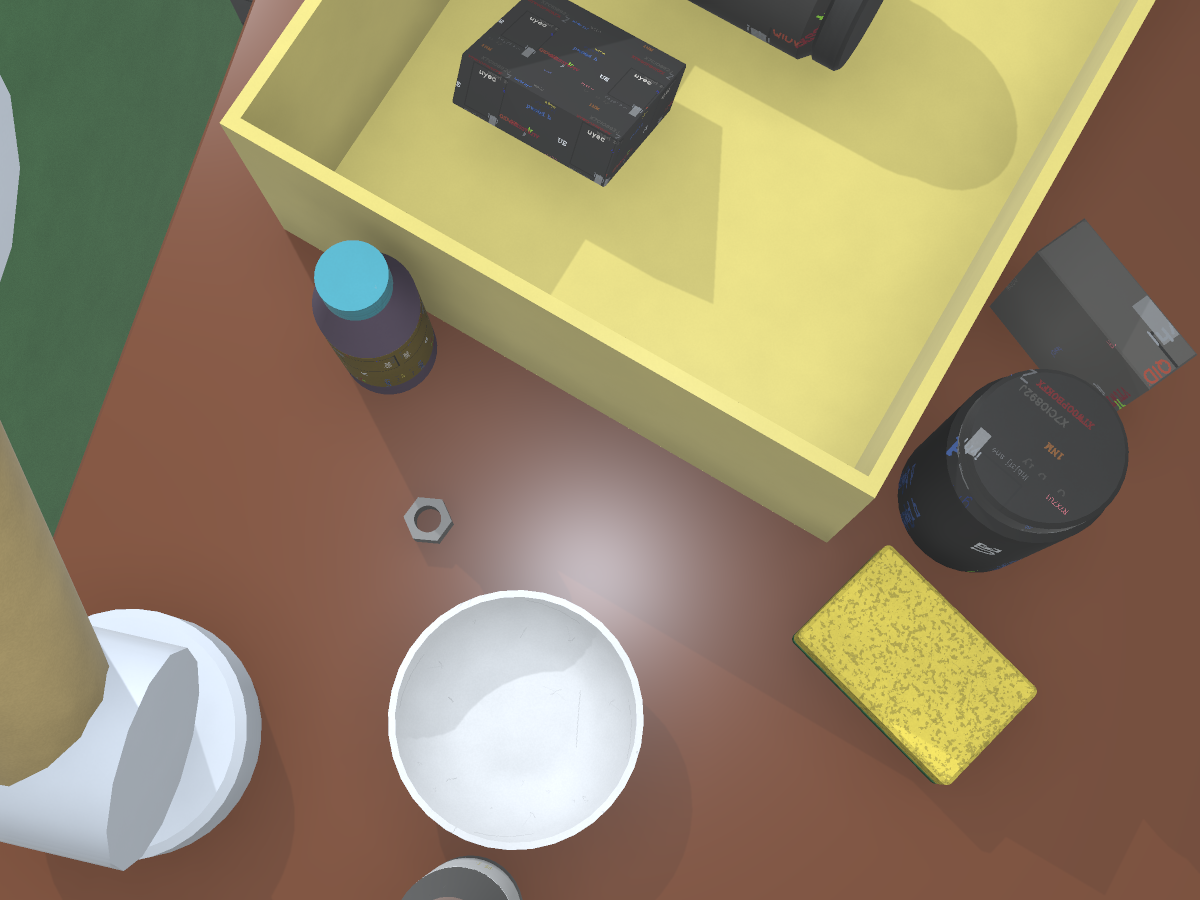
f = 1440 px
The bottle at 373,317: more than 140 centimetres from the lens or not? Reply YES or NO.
NO
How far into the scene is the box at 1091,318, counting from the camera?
It's 60.5 centimetres away.
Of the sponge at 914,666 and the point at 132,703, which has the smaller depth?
It's the point at 132,703.
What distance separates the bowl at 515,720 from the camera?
About 64.4 centimetres from the camera.
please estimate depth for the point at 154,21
131.0 centimetres, roughly.
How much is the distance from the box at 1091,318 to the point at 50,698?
They're about 43.1 centimetres apart.
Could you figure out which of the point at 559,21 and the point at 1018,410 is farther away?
That would be the point at 559,21.
